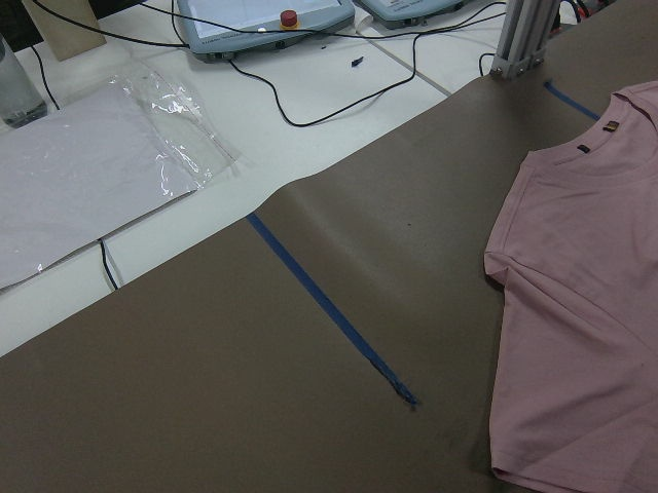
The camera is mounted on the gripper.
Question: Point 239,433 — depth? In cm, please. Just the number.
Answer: 37.7

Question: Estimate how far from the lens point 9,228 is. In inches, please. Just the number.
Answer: 24.9

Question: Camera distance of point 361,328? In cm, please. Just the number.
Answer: 42.4

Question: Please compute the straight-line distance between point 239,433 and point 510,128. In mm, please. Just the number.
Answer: 442

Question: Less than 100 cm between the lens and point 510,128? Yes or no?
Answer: Yes.

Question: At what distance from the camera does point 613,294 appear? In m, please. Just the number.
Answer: 0.429

